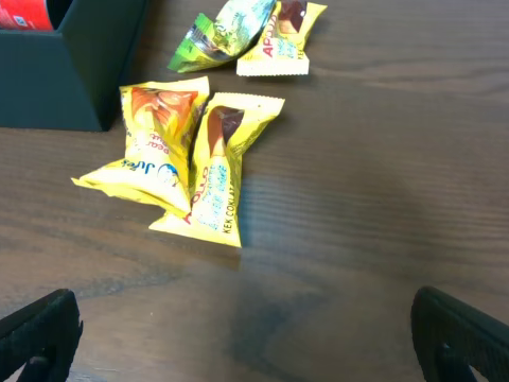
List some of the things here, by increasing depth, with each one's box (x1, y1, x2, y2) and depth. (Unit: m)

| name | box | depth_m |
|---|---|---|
| yellow snack packet | [72, 76, 209, 216] | 0.207 |
| yellow snack packet | [150, 93, 284, 247] | 0.216 |
| green snack packet | [168, 0, 276, 73] | 0.257 |
| yellow snack packet | [236, 0, 327, 76] | 0.259 |

